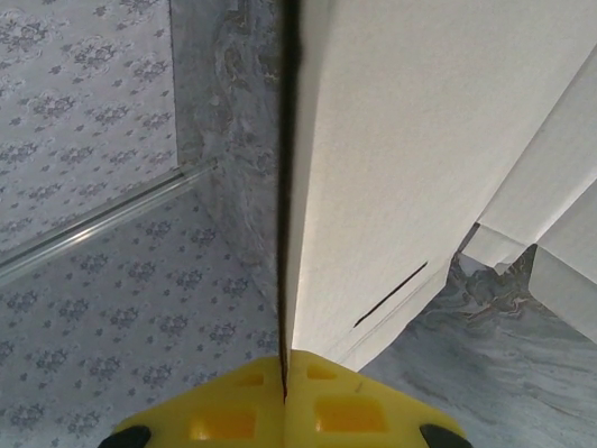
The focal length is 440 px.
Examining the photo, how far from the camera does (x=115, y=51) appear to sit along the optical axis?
0.51 metres

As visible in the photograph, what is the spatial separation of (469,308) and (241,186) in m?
0.36

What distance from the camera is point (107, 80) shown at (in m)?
0.54

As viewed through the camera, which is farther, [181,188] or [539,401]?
[181,188]

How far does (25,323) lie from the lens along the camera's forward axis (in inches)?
28.39

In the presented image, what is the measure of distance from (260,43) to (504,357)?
1.035 ft

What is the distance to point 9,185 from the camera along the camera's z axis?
591 millimetres

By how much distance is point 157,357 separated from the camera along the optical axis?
749 mm

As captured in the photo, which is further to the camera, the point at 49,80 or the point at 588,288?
the point at 49,80

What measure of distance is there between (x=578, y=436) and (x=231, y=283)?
0.61 metres

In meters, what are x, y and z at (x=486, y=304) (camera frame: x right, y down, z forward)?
(0.130, 0.056, 0.309)

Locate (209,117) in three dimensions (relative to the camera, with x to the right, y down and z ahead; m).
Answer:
(-0.119, -0.142, 0.573)

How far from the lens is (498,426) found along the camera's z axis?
371 mm

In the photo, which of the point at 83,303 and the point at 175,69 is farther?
the point at 83,303

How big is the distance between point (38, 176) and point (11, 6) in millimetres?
287

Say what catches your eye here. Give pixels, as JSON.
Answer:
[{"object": "paper box", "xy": [402, 110]}]

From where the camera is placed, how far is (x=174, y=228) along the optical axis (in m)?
0.84

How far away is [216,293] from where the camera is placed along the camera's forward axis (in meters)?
0.81
